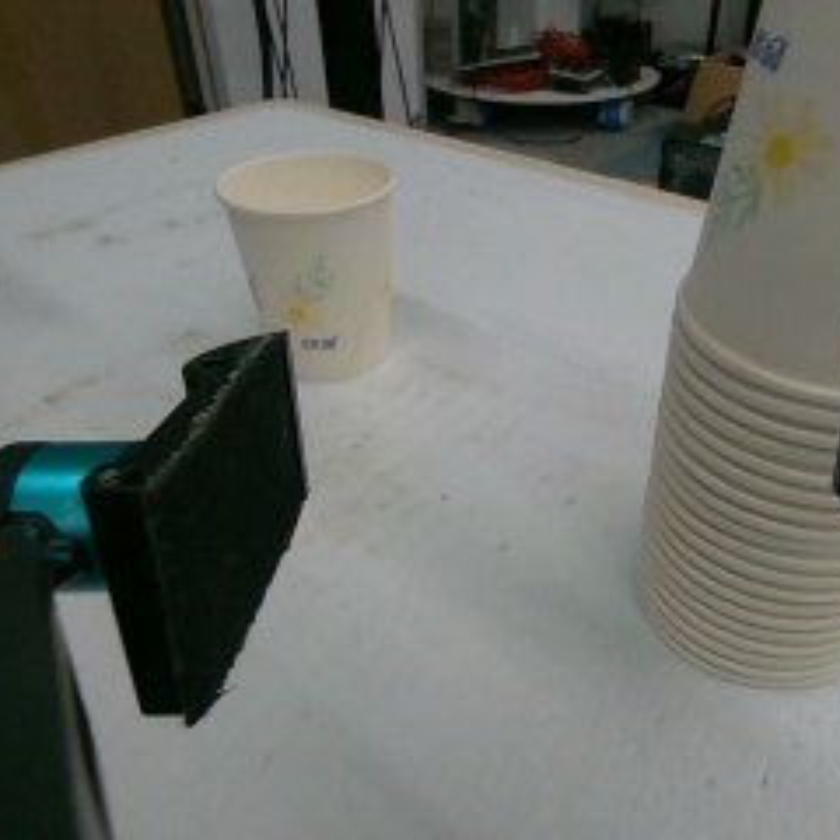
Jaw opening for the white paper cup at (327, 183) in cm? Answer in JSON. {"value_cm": 5.6}
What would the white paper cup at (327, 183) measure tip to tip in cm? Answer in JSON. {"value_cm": 10.0}
